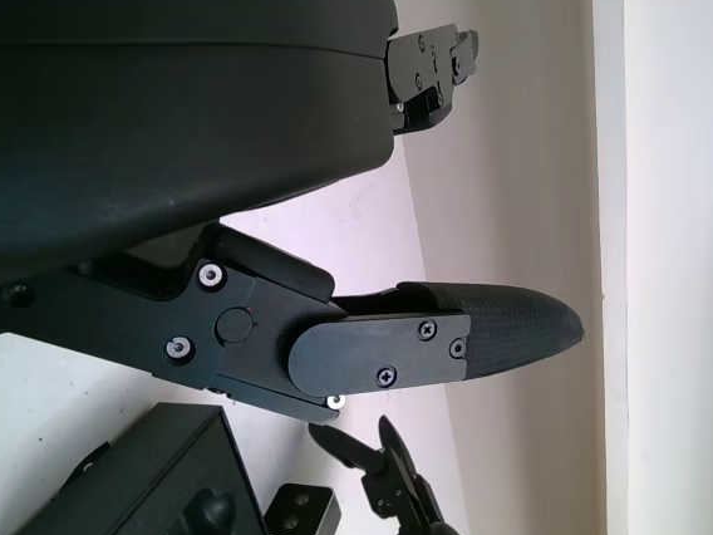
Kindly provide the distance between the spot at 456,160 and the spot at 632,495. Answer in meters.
0.557 meters
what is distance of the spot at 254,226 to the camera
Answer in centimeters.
31.5 centimeters
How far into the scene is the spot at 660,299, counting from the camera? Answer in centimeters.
58.1 centimeters
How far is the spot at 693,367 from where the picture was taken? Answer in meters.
0.608 meters
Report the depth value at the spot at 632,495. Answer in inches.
28.3 inches
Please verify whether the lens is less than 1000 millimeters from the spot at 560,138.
yes
